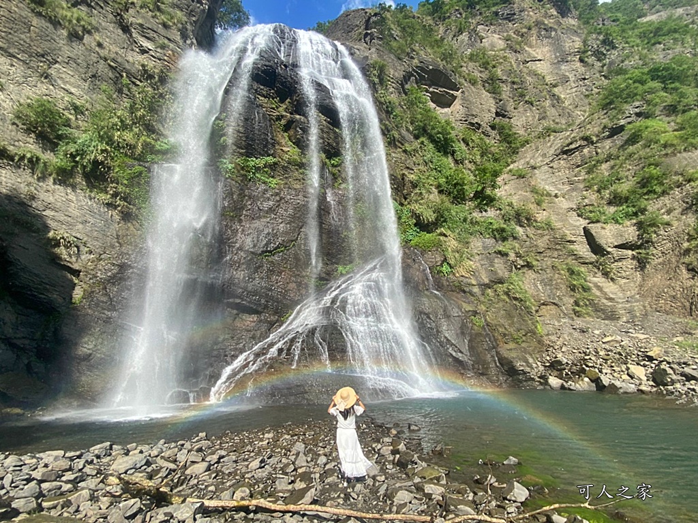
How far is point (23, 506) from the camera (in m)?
4.160
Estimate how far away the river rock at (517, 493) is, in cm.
432.8
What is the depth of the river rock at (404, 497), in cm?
433.2
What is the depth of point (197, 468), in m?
5.332
